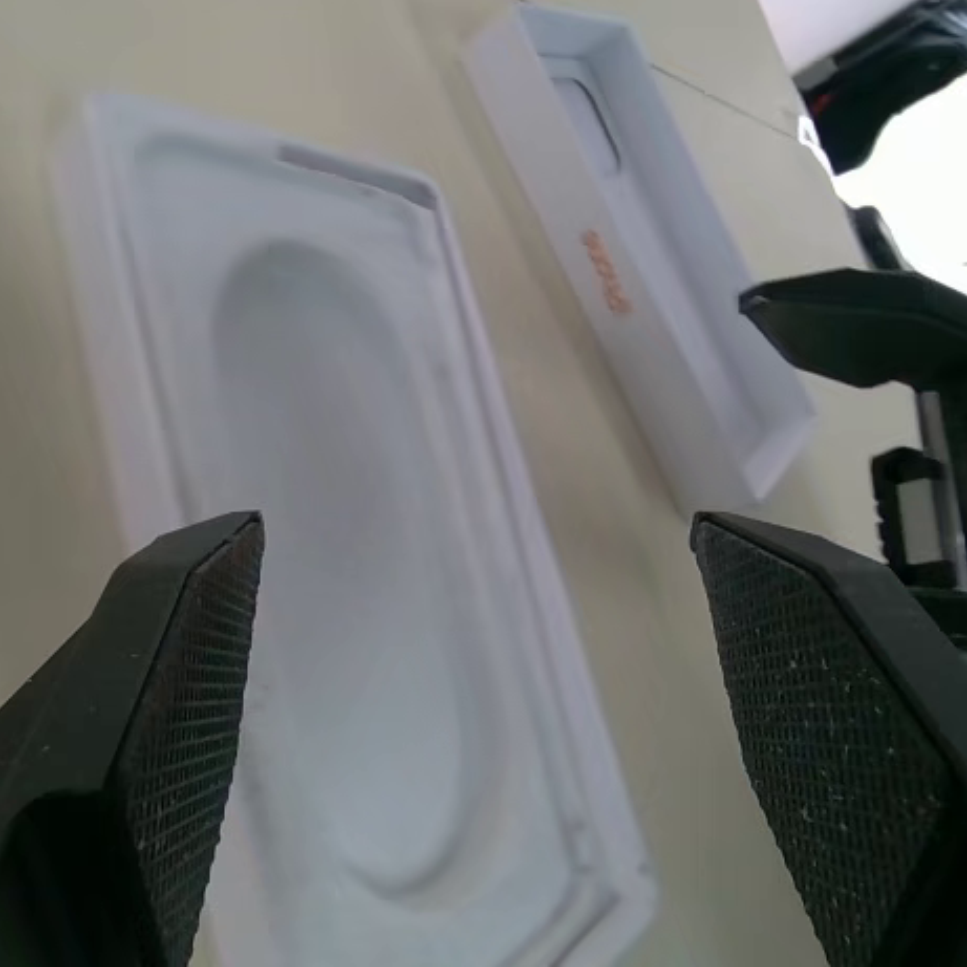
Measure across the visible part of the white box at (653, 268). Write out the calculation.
True span ≈ 19.7 cm
Opposite edges: (527, 4), (763, 496)
Span in pixels = √((763 - 527)² + (496 - 4)²) = 546 px
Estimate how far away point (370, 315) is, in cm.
20.7
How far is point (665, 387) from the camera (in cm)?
29.0
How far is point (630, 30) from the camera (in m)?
0.338
